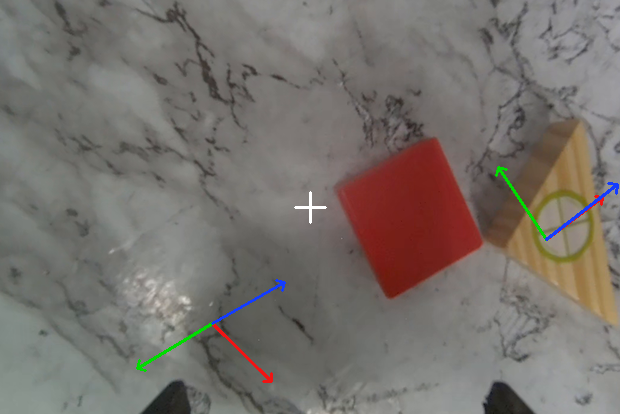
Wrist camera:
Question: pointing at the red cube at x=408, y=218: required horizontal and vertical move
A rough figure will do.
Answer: Right 2 centimetres / up 3 centimetres

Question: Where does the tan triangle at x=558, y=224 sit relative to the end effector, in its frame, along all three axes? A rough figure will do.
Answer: Right 6 centimetres / up 3 centimetres / forward 3 centimetres

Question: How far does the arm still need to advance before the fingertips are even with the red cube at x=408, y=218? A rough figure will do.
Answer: 3 centimetres

